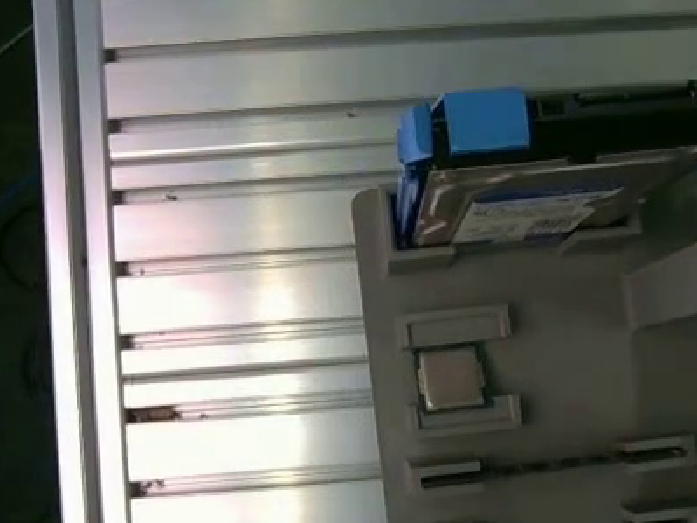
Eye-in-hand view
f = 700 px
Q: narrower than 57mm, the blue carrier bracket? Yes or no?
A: Yes.
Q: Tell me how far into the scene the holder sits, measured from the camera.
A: About 370mm.
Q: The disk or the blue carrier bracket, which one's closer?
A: The blue carrier bracket.
